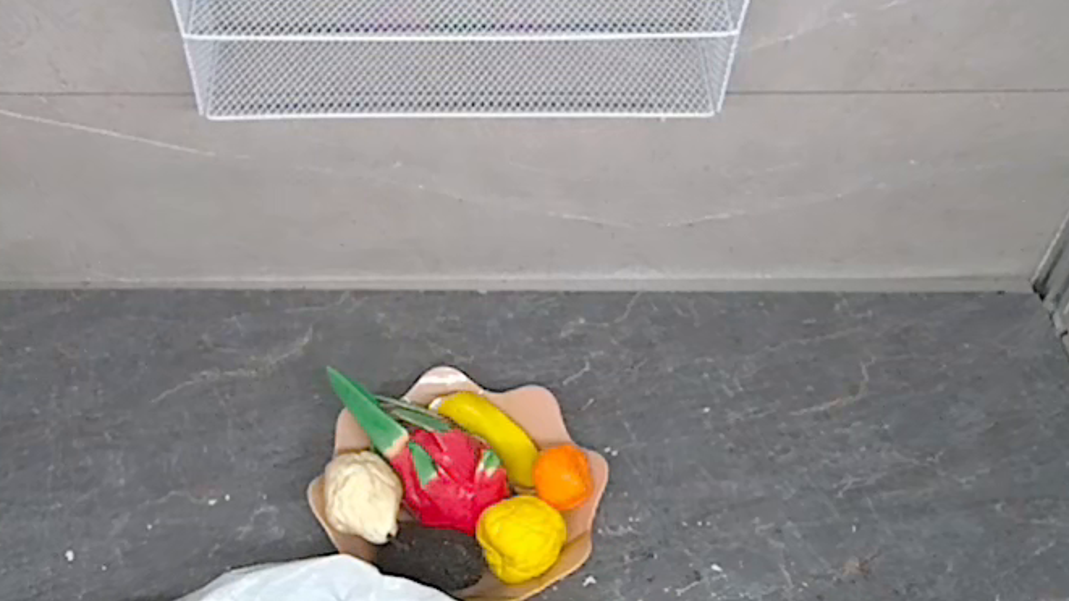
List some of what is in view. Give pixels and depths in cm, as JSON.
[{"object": "white wire mesh basket", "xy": [610, 23], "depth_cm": 89.7}]
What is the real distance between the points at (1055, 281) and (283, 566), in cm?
89.8
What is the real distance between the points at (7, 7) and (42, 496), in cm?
43.2
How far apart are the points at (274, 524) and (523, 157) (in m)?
0.423
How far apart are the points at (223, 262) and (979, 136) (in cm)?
75.9
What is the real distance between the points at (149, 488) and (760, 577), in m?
0.550
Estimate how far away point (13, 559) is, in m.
1.029
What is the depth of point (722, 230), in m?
1.207
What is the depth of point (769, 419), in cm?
112.5
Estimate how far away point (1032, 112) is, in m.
1.100
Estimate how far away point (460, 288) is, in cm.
123.2
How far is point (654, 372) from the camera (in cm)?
116.7
